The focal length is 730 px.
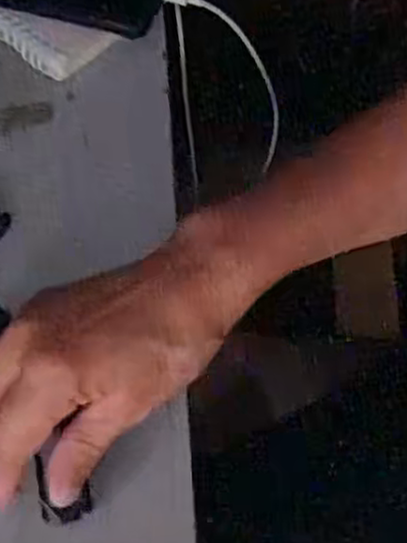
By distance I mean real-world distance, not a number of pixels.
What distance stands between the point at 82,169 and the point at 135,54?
3.20 inches

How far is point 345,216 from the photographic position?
1.125ft

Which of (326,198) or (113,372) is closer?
(113,372)

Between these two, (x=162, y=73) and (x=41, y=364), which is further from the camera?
(x=162, y=73)

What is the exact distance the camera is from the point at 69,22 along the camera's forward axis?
1.528 feet

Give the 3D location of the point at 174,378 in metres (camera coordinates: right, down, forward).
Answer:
(-0.012, 0.045, 0.306)

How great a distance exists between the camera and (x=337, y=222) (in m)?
0.343

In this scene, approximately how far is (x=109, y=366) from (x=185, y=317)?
0.038 metres

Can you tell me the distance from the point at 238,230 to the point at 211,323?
0.045 meters

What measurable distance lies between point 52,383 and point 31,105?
222 mm

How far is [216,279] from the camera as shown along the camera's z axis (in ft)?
1.029

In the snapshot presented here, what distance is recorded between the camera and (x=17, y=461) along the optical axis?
0.971 ft

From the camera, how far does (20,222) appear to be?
415 mm

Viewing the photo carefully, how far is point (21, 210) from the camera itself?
0.418 m

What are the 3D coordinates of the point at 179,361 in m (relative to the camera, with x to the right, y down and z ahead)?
(-0.010, 0.038, 0.305)

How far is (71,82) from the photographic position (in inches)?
17.63

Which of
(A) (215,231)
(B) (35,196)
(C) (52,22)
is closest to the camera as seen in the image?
(A) (215,231)

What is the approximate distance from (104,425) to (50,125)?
205mm

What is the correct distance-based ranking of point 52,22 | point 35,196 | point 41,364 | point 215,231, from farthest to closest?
point 52,22, point 35,196, point 215,231, point 41,364

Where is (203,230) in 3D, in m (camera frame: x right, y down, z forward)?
(0.001, -0.018, 0.322)

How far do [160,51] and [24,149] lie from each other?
0.103m

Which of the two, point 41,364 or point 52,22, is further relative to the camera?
point 52,22

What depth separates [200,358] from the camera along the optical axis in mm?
308
